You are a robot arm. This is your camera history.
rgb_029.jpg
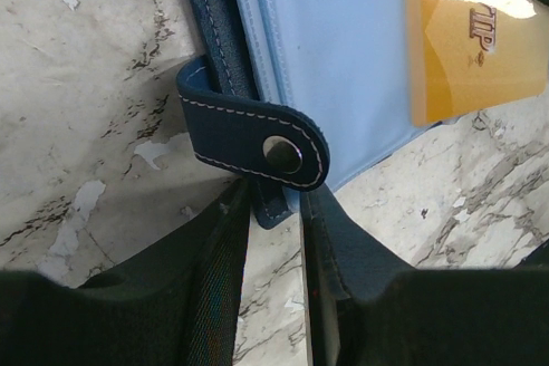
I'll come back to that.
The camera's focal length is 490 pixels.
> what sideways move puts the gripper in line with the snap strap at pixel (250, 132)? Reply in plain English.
The arm's lateral step to align the jaws with the snap strap at pixel (250, 132) is 0.3cm to the left.
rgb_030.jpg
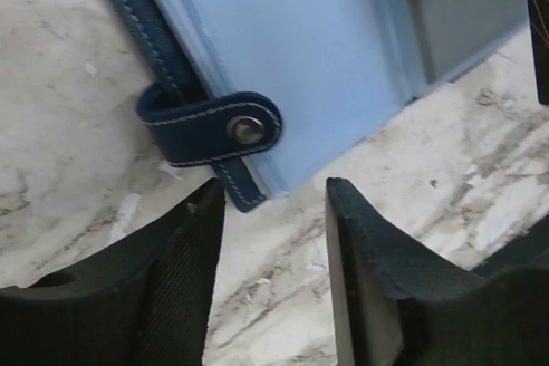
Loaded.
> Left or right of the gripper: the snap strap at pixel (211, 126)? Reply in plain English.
From the hand's current position, the snap strap at pixel (211, 126) is to the left.
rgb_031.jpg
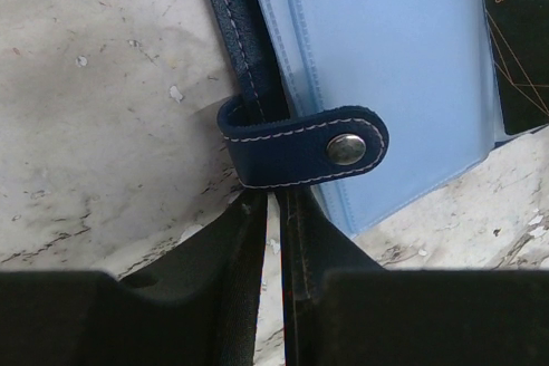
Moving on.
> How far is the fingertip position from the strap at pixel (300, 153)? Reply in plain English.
Measured at the fingertips, my distance to the strap at pixel (300, 153) is 3.4cm.
